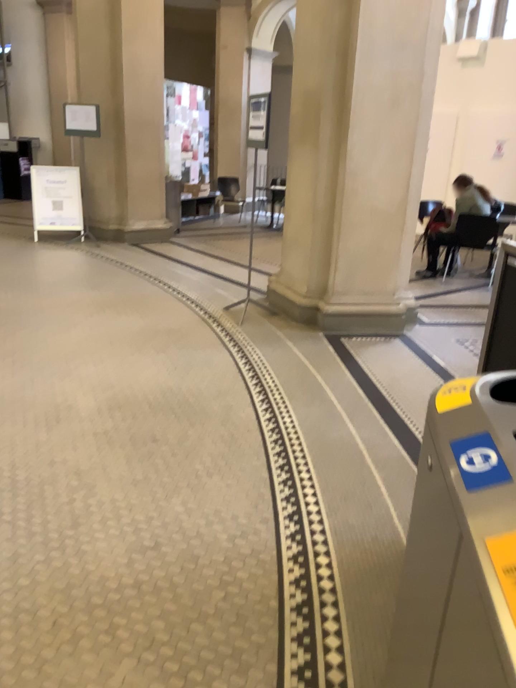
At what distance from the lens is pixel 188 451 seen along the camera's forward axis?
9.32 feet

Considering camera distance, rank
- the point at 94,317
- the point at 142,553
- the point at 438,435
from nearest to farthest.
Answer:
the point at 438,435 → the point at 142,553 → the point at 94,317

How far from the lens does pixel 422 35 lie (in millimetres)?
4113

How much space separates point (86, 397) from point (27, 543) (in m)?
1.27

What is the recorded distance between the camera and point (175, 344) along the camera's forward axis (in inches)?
168

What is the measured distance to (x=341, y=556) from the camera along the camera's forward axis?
2.15 m

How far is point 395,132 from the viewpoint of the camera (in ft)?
14.3

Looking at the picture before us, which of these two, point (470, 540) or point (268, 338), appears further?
point (268, 338)

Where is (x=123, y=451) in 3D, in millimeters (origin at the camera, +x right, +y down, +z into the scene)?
(-669, 541, 2807)

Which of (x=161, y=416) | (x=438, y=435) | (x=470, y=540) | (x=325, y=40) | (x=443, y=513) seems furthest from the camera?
(x=325, y=40)

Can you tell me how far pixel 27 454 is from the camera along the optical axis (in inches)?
109

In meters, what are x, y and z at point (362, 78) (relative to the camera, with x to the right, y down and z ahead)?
(0.77, -1.95, 4.20)

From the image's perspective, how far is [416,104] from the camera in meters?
4.27

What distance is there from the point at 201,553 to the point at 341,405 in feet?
4.98

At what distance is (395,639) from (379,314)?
3.68 metres

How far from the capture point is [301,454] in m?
2.86

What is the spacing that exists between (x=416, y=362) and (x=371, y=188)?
1429mm

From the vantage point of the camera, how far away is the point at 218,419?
318 centimetres

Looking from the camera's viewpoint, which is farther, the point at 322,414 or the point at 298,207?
the point at 298,207

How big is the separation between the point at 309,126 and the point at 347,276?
4.14ft

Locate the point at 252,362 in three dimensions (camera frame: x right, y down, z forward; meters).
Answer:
(-0.05, 0.15, 3.99)

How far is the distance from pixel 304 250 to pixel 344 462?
2513 millimetres

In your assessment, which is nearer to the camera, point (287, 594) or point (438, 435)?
point (438, 435)
